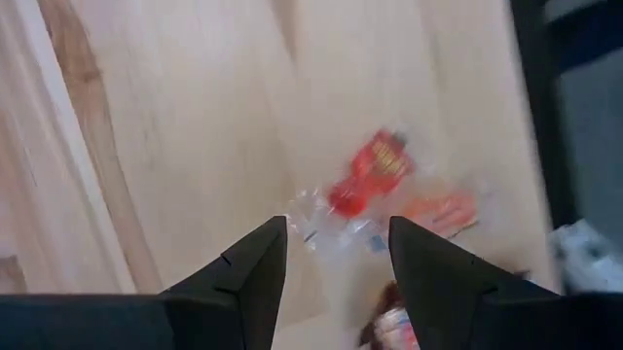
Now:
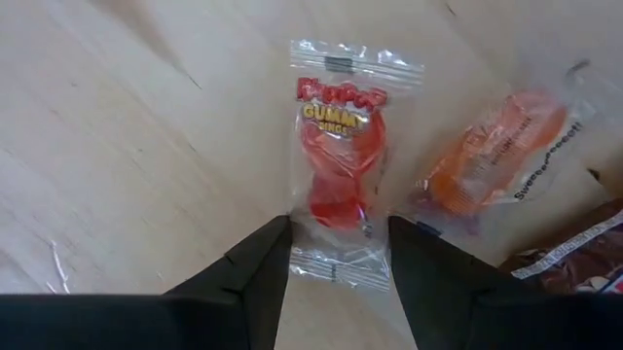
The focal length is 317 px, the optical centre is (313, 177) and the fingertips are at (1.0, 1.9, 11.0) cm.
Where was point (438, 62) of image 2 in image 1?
[433, 151]
